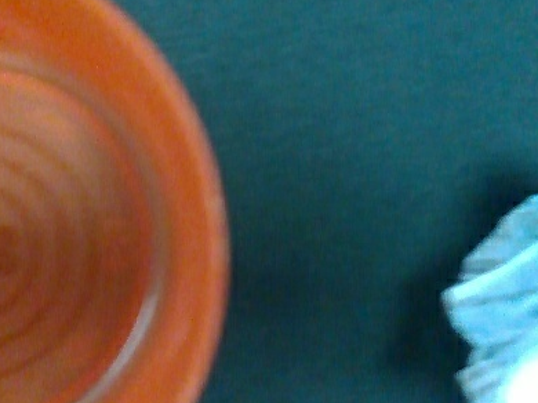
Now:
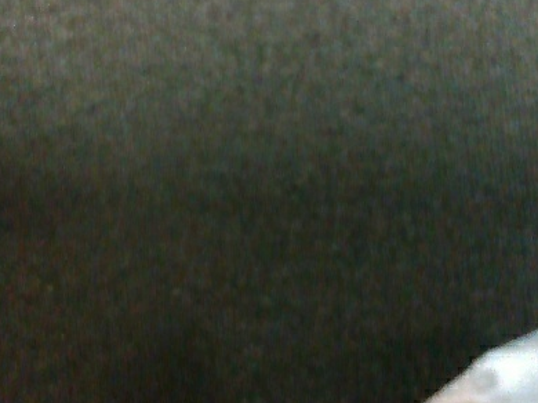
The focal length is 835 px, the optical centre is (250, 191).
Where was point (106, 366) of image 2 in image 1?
[369, 197]
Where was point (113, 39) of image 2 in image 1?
[386, 63]
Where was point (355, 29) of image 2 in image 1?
[486, 69]
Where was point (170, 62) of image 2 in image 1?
[408, 75]
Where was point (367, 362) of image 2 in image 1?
[477, 205]
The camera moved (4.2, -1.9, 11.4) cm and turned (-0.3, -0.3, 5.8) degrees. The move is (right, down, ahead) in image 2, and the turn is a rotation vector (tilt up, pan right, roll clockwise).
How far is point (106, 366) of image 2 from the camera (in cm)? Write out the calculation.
Match in image 1: (369, 197)
Lens distortion: small
Without the rotation = (369, 197) rotated by (0.3, 0.3, -5.8) degrees = (373, 180)
Parallax in x = 373 - 106 = 267 px
Pixels from centre = 373 - 250 = 123 px
Depth = (focal length * move right - pixels from centre * move ahead) / parallax = (835 * 4.2 - 123 * 11.4) / 267 = (3507 - 1402.2) / 267 = 2104.8 / 267 = 7.9 cm
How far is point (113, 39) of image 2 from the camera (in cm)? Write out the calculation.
Match in image 1: (386, 63)
Lens distortion: small
Without the rotation = (386, 63) rotated by (0.3, 0.3, -5.8) degrees = (377, 45)
Parallax in x = 377 - 113 = 264 px
Pixels from centre = 377 - 250 = 127 px
Depth = (focal length * move right - pixels from centre * move ahead) / parallax = (835 * 4.2 - 127 * 11.4) / 264 = (3507 - 1447.8) / 264 = 2059.2 / 264 = 7.8 cm
